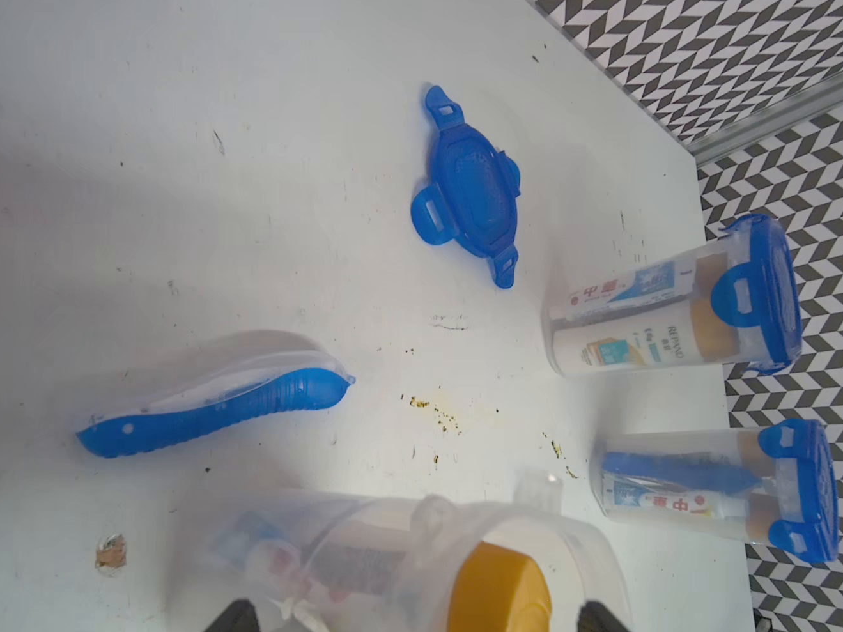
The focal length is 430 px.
### Closer to the TCP: the blue toothbrush at column 212, row 408 or the gold cap at column 497, row 628?
the gold cap

